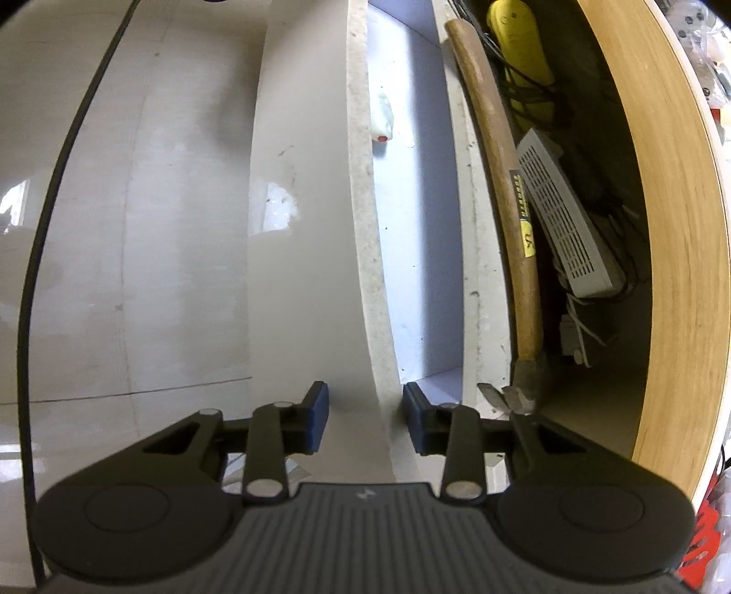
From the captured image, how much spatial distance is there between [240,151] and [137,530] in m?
0.32

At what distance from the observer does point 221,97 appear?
26.5 cm

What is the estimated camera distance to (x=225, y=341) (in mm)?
284

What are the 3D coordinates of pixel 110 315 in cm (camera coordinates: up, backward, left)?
(-0.4, -21.3, 20.1)

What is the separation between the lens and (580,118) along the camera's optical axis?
24.7 centimetres

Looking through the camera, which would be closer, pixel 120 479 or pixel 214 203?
pixel 120 479

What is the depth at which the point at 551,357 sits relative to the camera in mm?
257

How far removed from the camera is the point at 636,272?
0.21m

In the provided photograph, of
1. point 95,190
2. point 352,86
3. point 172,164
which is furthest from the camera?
point 172,164

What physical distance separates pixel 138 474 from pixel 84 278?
233 millimetres

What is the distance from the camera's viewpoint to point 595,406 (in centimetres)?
22.1

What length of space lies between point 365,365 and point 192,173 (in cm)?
24.4

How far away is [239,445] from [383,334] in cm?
7.0

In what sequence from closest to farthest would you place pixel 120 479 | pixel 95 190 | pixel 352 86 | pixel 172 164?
pixel 120 479 < pixel 352 86 < pixel 95 190 < pixel 172 164

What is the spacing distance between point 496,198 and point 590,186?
0.266 feet

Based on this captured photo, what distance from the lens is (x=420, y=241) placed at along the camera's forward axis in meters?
0.29

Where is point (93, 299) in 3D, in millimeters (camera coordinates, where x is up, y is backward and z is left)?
(8, -203, 212)

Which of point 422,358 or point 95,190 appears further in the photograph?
point 422,358

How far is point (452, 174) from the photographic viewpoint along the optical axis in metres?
0.33

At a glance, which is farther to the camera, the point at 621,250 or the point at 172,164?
the point at 172,164

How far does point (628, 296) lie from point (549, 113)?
17.6 cm

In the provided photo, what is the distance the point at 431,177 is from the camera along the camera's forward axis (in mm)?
306

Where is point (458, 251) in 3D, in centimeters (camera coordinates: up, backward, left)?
(5.9, -33.1, -9.4)
